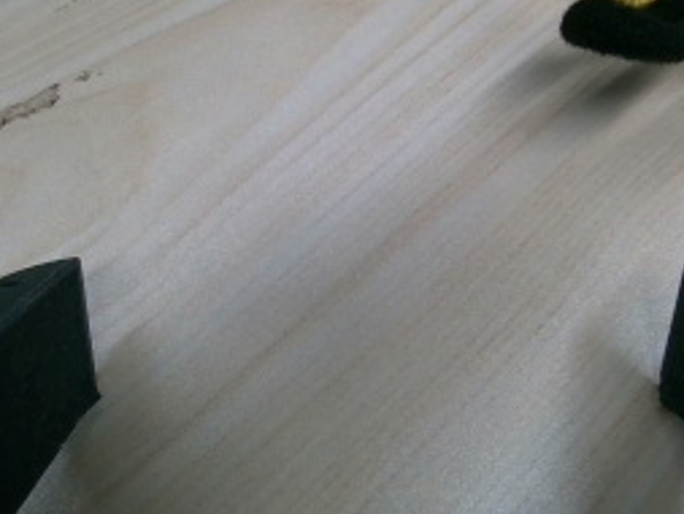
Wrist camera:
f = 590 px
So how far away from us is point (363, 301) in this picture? 0.104 meters.
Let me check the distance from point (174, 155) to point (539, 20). It's about 0.088 meters.
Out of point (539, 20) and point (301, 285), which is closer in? Point (301, 285) is closer to the camera.
